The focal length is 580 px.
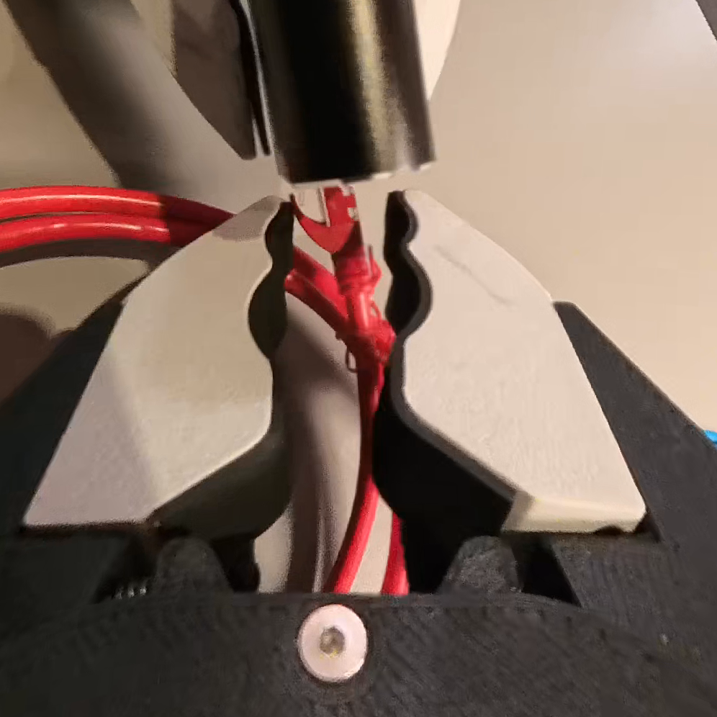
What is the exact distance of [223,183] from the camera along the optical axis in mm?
173

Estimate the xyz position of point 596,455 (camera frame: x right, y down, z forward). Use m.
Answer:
(0.029, 0.011, 0.075)

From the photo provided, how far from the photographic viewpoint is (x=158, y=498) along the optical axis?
0.228 ft

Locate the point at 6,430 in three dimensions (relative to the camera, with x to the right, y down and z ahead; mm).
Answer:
(-45, 8, 76)

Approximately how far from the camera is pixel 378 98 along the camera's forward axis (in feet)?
0.264

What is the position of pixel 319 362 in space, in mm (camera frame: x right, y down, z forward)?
(-12, -1, 174)

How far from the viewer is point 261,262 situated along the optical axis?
10.2 centimetres

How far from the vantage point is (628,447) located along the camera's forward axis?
7.5 centimetres

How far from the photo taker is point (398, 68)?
82mm

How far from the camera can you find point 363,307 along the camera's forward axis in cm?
13.4

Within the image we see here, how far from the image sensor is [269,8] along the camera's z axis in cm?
7.9

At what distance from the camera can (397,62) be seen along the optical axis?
0.082 metres

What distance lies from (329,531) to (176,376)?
9.4 cm
